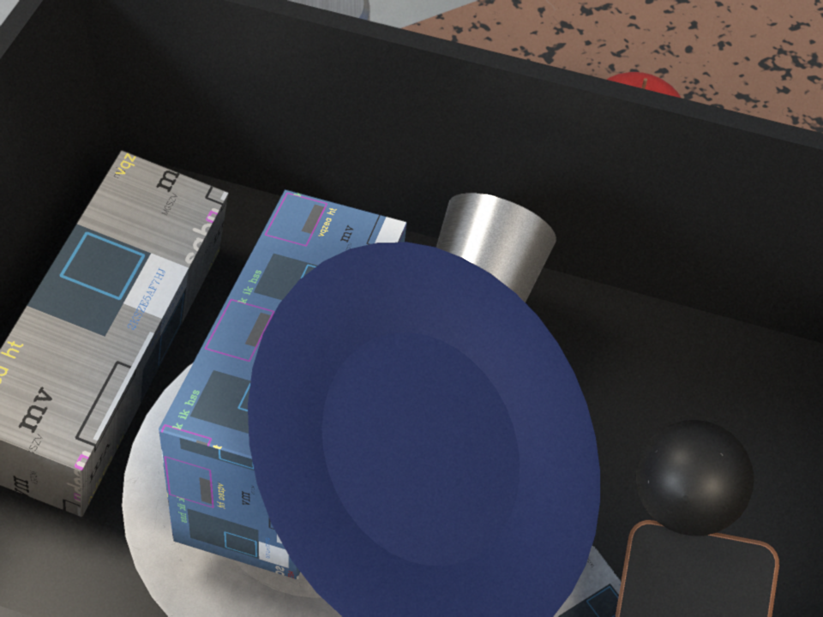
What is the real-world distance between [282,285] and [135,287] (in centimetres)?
16.2

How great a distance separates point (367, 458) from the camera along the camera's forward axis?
56.6cm

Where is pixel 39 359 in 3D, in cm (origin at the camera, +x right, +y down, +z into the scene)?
(-20.7, 2.8, 70.3)

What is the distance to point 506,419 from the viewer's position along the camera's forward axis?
0.62 metres

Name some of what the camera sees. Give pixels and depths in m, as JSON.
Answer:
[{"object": "plate", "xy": [422, 440], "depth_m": 0.586}]

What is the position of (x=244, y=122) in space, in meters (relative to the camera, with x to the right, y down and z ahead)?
(-0.109, -0.122, 0.823)

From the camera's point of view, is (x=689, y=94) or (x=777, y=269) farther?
(x=689, y=94)

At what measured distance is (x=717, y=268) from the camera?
0.79 metres

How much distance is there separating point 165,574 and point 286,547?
149 mm

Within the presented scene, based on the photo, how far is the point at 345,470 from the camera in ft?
1.83

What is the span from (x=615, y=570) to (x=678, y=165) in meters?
0.24

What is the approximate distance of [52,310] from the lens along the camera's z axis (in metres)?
0.72

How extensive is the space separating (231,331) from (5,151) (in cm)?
23.8

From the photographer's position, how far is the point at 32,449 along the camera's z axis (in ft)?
2.21

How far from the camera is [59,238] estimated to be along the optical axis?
33.25 inches

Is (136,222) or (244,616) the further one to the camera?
(136,222)

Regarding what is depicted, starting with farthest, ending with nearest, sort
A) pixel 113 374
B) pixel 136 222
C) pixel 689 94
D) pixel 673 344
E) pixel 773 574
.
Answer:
pixel 689 94, pixel 673 344, pixel 136 222, pixel 113 374, pixel 773 574

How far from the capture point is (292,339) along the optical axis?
1.816 ft
